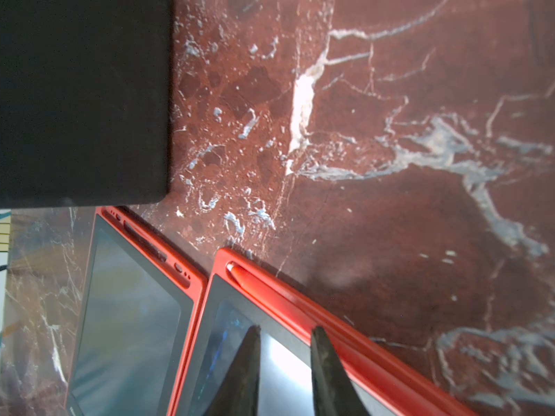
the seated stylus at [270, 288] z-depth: 11.7 centimetres
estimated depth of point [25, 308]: 33.8 centimetres
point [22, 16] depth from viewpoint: 9.5 centimetres
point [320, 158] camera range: 10.6 centimetres
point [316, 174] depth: 10.7 centimetres
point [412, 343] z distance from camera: 8.8 centimetres
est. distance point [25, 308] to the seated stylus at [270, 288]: 42.3 centimetres
